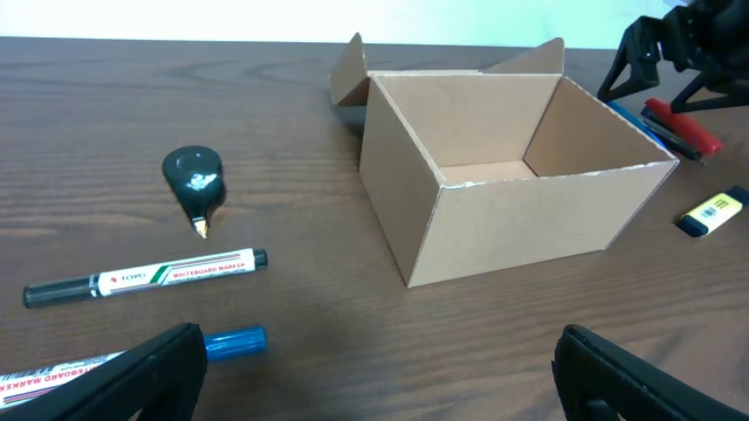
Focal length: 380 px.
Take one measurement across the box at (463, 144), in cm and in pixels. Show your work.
True size ≈ 21.6 cm
Edge pixels: (360, 165), (618, 115)
Apparent size = sqrt((618 - 360)^2 + (165 - 115)^2) = 263 px
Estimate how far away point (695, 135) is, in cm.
45.6
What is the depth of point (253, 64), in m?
0.494
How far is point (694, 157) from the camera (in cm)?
47.0
